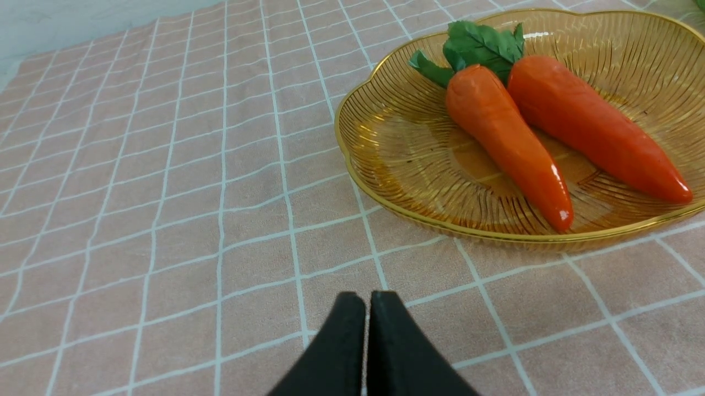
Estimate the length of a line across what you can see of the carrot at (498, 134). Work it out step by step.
Real size ≈ 2.9 cm
Edges: (484, 148), (520, 115)
Size in pixels = √((520 − 484)² + (148 − 115)²) = 49 px
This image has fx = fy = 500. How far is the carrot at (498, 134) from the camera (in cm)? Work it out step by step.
Distance from the camera = focal length × real size ÷ size in pixels = 500 × 2.9 ÷ 49 = 29.6 cm
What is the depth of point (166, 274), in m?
0.32
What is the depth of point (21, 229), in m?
0.39
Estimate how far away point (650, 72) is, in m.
0.34
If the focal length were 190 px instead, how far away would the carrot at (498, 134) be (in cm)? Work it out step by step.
Distance from the camera = focal length × real size ÷ size in pixels = 190 × 2.9 ÷ 49 = 11.2 cm
